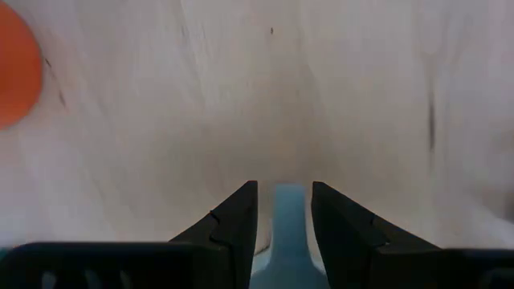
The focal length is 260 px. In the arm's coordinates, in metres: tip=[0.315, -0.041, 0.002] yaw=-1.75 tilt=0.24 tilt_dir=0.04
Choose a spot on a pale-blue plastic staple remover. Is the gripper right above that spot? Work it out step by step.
Pale-blue plastic staple remover: pixel (287, 229)
Spot straight below the gripper: (282, 185)
Error right in the picture ≈ 0.003 m
Error up in the picture ≈ -0.021 m
Picture right, in the arm's axes = (cos(yaw), sin(yaw)) = (cos(-1.75), sin(-1.75)) = (-0.178, -0.984)
Picture up, in the arm's axes = (-sin(yaw), cos(yaw)) = (0.984, -0.178)
Move = error right * picture right + error up * picture up = 0.003 * (-0.178, -0.984) + (-0.021) * (0.984, -0.178) = (-0.021, 0.001) m
Target = tip + move = (0.315, -0.041) + (-0.021, 0.001) = (0.294, -0.040) m
Distance to move = sqrt((-0.021)^2 + 0.001^2) = 0.021 m
Lined up (within 0.02 m)? 0.021 >= 0.02, so no
